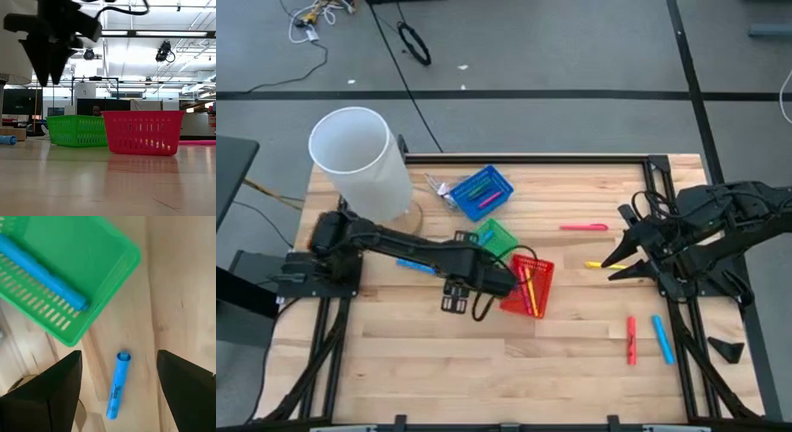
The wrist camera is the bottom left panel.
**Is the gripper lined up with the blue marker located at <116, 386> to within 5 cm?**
No.

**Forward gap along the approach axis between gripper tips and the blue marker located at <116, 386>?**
11.7 cm.

